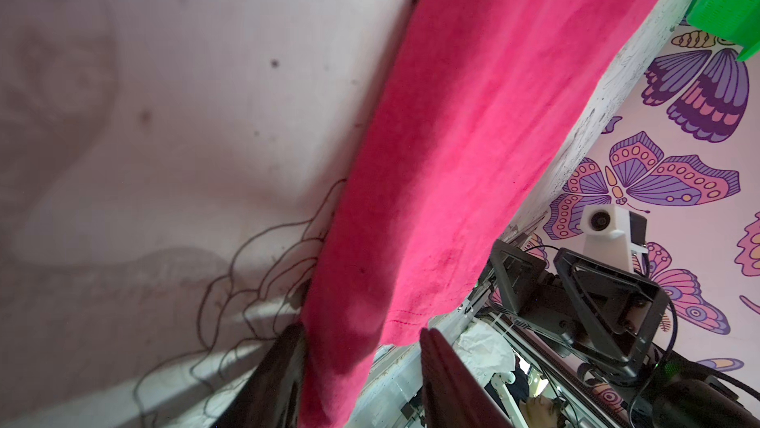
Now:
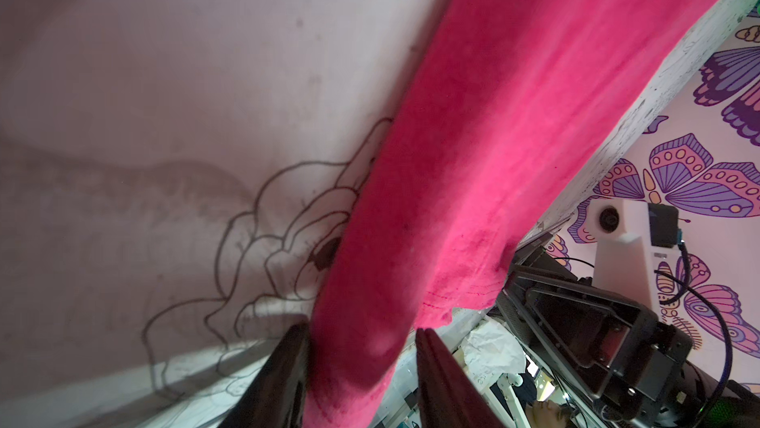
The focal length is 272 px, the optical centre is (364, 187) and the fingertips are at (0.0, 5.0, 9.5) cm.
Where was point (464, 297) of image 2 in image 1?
[440, 309]
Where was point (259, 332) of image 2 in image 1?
[242, 371]
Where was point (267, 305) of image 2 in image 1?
[248, 347]
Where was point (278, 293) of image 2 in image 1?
[258, 335]
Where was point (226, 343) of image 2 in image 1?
[212, 387]
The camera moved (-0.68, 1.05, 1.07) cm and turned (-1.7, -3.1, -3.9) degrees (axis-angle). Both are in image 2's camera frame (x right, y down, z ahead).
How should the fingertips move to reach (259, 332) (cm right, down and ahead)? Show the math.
In image 1: (242, 371)
Lens distortion: small, but non-square pixels can throw off triangulation
Estimated depth ≈ 8.4 cm
Right of the camera ≈ -3.3 cm
Down from the camera ≈ 4.2 cm
Offset = (right, down, depth) − fingertips = (-3.3, 4.2, 8.4) − (0.0, 5.0, 9.5) = (-3.3, -0.8, -1.1) cm
Would the fingertips close on that exact spot? maybe
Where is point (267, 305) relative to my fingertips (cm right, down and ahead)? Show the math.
In image 1: (248, 347)
Lens distortion: small, but non-square pixels can throw off triangulation
Estimated depth ≈ 7.8 cm
Right of the camera ≈ -2.8 cm
Down from the camera ≈ 3.1 cm
Offset = (right, down, depth) − fingertips = (-2.8, 3.1, 7.8) − (0.0, 5.0, 9.5) = (-2.8, -1.9, -1.7) cm
Would the fingertips close on that exact spot? no
